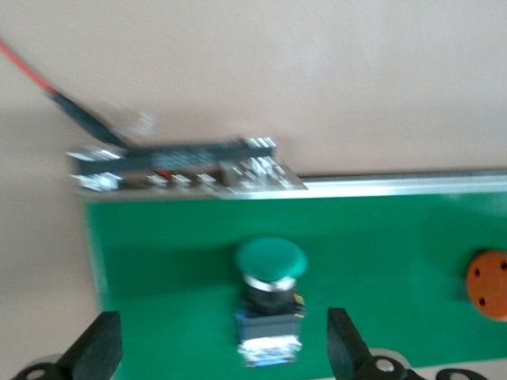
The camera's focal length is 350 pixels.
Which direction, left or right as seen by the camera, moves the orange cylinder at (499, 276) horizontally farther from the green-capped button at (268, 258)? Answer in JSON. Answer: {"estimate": "right"}
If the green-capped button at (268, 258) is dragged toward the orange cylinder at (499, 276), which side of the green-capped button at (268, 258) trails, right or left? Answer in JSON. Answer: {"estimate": "left"}
